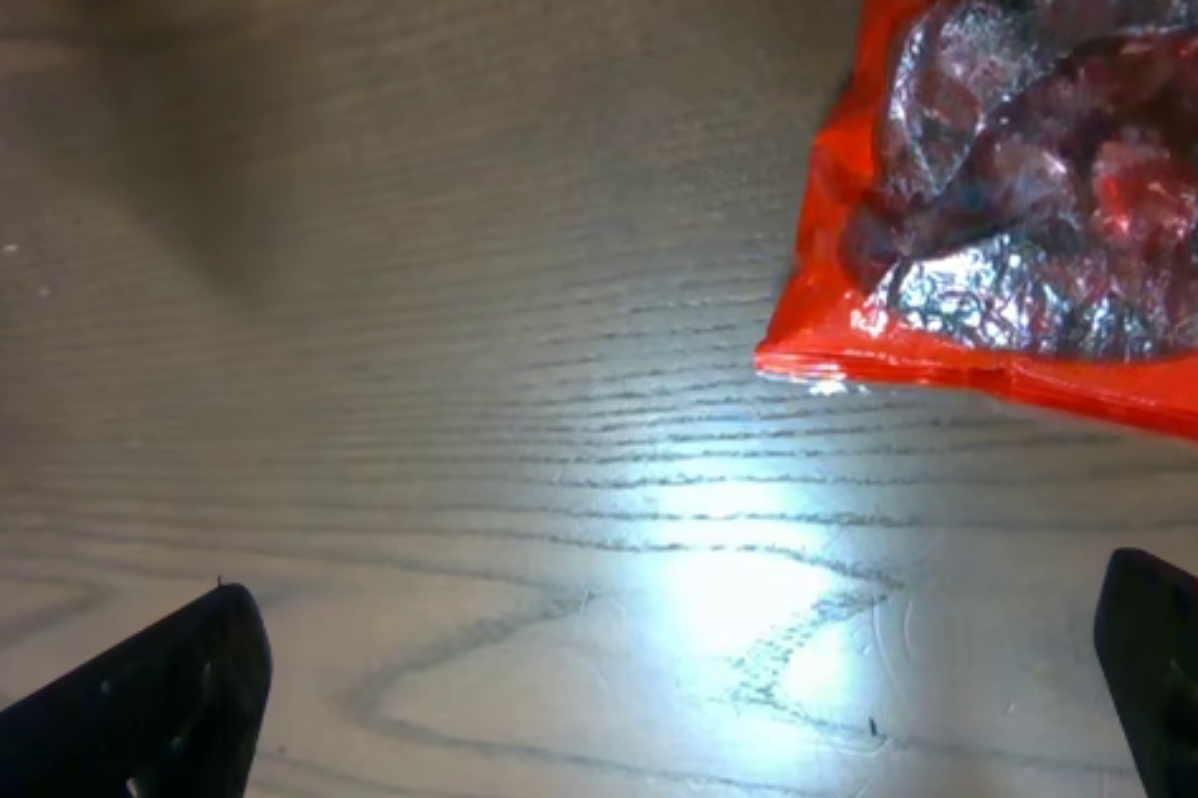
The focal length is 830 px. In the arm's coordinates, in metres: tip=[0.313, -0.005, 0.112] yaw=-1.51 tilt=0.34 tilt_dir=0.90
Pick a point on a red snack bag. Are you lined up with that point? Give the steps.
Red snack bag: at (1092, 160)
Where the gripper would land: (785, 381)
Gap right in the image ≈ 0.059 m
Gap up in the image ≈ 0.055 m
Image right, in the arm's axes = (cos(yaw), sin(yaw)) = (cos(-1.51), sin(-1.51)) = (0.061, -0.998)
Image up, in the arm's axes = (-sin(yaw), cos(yaw)) = (0.998, 0.061)
Move = gap right * image right + gap up * image up = 0.059 * (0.061, -0.998) + 0.055 * (0.998, 0.061) = (0.058, -0.056) m
Target = tip + move = (0.313, -0.005) + (0.058, -0.056) = (0.371, -0.061) m
Length of the move = sqrt(0.058^2 + (-0.056)^2) = 0.081 m
Lined up (within 0.02 m)? 0.081 >= 0.02, so no
